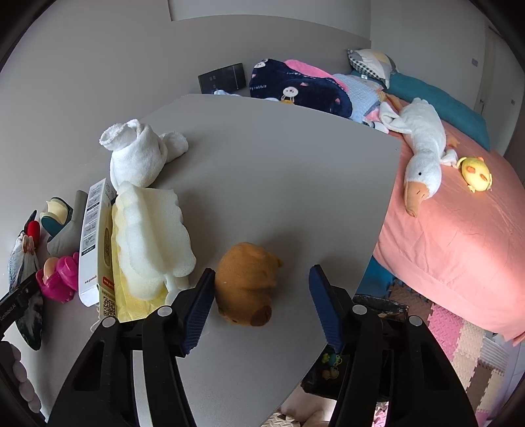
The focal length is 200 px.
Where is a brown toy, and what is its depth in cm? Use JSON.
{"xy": [246, 282], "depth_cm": 9.7}
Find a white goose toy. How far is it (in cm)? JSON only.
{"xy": [422, 154], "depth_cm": 50.6}
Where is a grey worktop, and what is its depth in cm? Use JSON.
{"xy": [279, 171], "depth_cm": 19.0}
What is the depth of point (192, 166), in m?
0.209
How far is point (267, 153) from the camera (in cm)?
21.0
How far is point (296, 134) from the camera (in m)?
0.231
